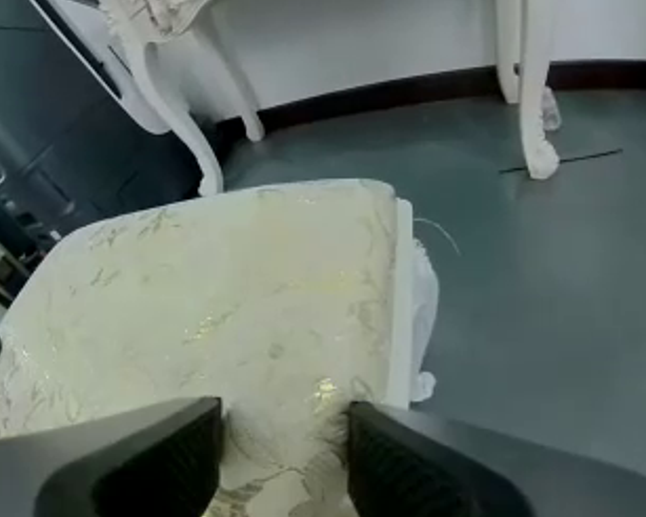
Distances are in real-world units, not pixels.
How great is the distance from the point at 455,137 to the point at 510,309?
535mm

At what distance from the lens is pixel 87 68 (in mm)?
674

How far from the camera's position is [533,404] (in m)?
0.410

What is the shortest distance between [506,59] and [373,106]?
456 mm

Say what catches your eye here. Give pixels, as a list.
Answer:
- floor [626, 272]

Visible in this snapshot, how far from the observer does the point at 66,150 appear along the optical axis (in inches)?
26.07

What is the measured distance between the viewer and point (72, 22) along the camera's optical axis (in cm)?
60.5

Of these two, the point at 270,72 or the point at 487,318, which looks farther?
the point at 270,72

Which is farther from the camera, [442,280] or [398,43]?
[398,43]

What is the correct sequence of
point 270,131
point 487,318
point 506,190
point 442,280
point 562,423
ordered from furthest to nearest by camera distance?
point 270,131, point 506,190, point 442,280, point 487,318, point 562,423

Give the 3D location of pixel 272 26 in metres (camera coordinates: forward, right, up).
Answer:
(0.904, -0.153, 0.774)

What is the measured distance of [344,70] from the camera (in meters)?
0.982

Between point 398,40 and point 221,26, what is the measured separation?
0.607 meters

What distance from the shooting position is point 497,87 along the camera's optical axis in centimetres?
87.9

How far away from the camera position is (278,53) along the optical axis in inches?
38.53

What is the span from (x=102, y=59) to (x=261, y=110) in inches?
24.13

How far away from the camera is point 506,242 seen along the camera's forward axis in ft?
1.936

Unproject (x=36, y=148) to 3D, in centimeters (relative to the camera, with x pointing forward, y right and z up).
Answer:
(59.7, -72.2, 28.3)
